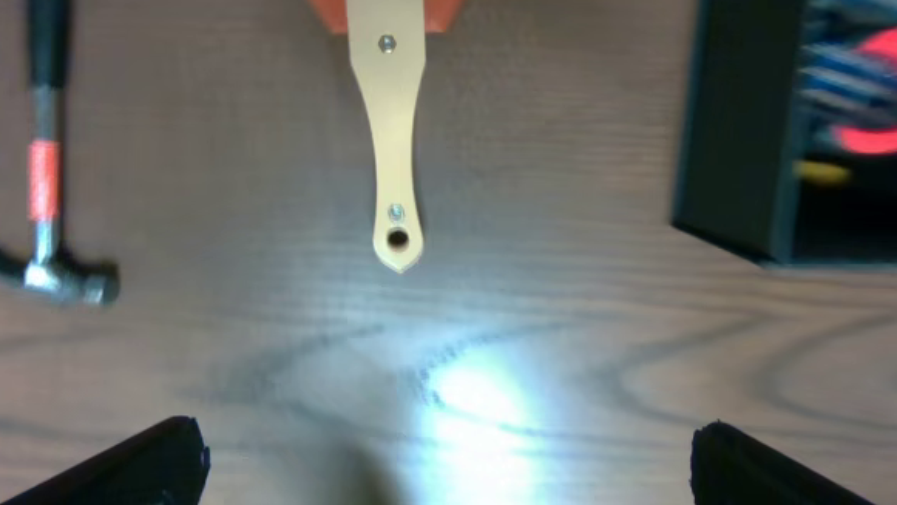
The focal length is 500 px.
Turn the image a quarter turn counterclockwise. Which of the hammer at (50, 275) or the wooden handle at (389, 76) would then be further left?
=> the wooden handle
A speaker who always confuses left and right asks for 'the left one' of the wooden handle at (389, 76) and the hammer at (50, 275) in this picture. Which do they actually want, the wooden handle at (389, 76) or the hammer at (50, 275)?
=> the wooden handle
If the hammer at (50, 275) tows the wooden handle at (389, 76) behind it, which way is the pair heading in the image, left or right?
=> left
